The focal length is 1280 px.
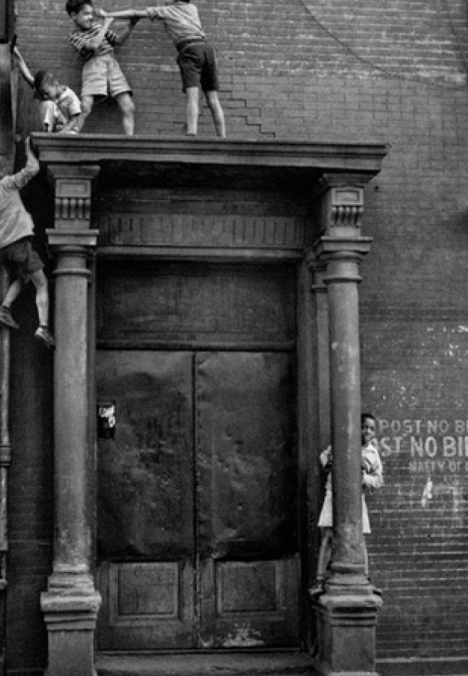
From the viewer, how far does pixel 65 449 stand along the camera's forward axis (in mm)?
9737

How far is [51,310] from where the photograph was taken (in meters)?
10.1

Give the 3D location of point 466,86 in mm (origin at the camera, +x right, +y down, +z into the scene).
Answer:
(2008, -2176, 10975)

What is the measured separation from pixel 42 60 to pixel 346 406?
3.75m

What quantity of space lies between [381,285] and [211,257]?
144 centimetres

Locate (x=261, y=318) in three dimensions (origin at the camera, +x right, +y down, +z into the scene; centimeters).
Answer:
(23, -17, 1087)

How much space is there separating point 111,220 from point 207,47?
1.60 meters

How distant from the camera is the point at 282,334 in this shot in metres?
10.9

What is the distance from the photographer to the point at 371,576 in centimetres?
1040

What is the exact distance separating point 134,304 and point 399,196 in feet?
7.92

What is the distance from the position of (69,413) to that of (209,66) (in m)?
3.00

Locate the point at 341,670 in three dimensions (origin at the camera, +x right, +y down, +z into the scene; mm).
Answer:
(808, 2492, 9661)

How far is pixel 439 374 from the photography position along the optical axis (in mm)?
10672

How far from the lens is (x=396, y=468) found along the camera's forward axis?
1054 cm

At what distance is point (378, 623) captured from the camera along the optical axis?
34.1ft

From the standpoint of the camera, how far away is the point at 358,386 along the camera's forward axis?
33.0 ft

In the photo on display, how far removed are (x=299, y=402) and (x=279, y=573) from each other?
1429 mm

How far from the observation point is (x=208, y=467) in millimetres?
10710
